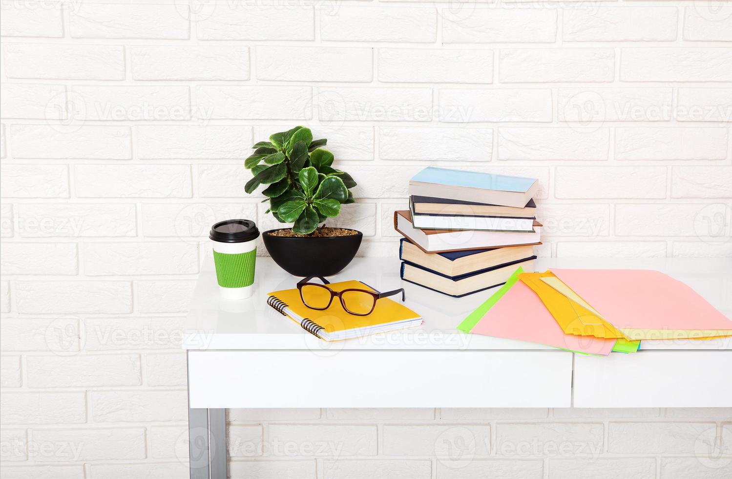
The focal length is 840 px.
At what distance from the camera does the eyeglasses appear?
about 116.7 centimetres
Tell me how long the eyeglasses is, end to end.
about 14.5 centimetres
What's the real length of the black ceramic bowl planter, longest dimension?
about 13.4 centimetres
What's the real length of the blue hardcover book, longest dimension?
about 18.9 centimetres
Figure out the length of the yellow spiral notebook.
about 20.1 centimetres
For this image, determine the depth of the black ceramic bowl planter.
about 124.4 centimetres
